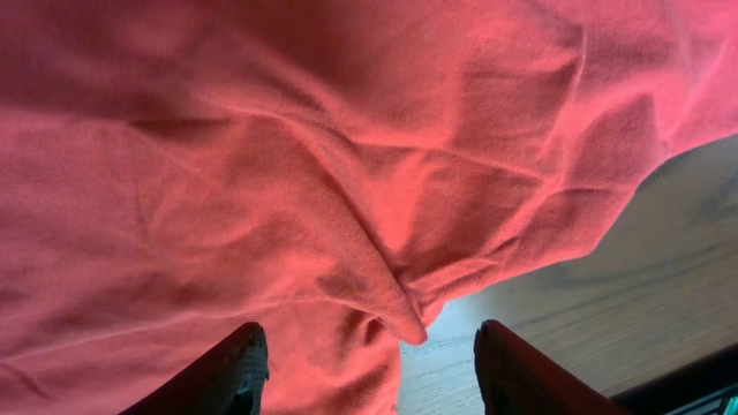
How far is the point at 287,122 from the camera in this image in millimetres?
135

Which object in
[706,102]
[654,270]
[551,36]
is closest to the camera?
[551,36]

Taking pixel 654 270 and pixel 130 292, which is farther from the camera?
pixel 654 270

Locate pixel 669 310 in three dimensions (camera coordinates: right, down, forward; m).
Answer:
(0.196, 0.068, 0.245)

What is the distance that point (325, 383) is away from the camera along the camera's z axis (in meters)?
0.201

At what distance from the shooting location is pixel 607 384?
0.271 meters

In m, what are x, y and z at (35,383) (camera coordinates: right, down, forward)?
(-0.146, 0.076, 0.161)

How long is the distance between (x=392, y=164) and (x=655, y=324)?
0.229 metres

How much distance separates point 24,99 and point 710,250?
337mm

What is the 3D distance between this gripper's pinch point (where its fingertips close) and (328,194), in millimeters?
69

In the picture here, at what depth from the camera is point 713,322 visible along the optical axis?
10.35 inches

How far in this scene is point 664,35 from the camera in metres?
0.146

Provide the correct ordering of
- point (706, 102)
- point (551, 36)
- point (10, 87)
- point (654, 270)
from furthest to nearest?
point (654, 270) > point (706, 102) > point (551, 36) > point (10, 87)

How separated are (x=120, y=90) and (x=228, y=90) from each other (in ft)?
0.109

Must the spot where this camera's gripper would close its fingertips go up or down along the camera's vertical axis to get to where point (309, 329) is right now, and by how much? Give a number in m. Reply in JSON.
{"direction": "down", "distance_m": 0.025}

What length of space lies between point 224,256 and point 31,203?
0.066m

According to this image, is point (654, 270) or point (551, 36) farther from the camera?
point (654, 270)

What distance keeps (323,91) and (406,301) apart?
0.101 metres

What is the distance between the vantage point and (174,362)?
173 mm

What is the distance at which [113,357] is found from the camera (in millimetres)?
164

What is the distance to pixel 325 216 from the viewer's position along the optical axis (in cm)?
15.4

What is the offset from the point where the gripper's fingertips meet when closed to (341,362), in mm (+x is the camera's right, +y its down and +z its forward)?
(-15, 47, 99)

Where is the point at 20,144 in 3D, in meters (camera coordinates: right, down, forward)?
(-0.114, -0.021, 0.120)

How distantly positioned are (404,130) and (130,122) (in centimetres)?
9.5

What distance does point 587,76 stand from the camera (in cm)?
14.7

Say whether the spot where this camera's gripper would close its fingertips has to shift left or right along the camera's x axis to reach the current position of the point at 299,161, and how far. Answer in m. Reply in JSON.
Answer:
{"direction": "left", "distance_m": 0.027}

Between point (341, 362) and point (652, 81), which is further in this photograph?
point (341, 362)
